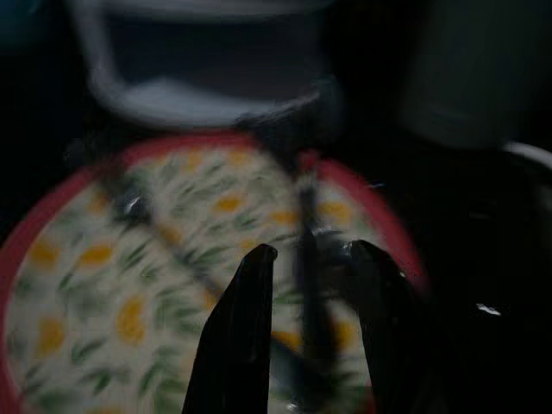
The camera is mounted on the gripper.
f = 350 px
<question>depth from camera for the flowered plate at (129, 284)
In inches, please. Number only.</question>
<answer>7.4</answer>
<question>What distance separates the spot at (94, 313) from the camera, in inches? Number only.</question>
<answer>6.8</answer>
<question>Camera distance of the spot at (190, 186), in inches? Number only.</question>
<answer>9.4</answer>
